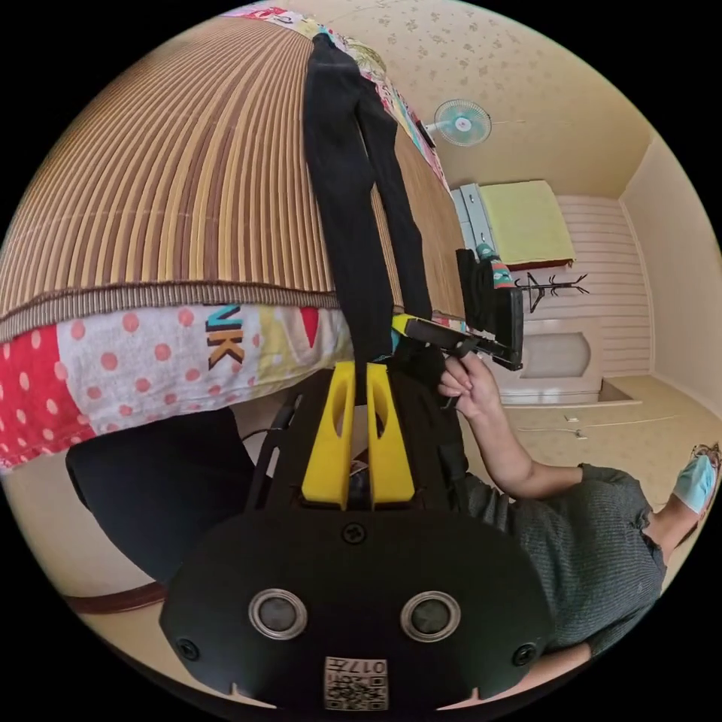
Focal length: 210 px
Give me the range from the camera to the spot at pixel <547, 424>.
Approximately 120.5 centimeters.

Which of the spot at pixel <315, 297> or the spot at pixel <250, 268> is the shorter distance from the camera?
The spot at pixel <250, 268>.

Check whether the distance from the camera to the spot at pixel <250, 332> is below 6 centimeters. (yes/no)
No.

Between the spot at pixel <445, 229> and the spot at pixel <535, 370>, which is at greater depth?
The spot at pixel <535, 370>.

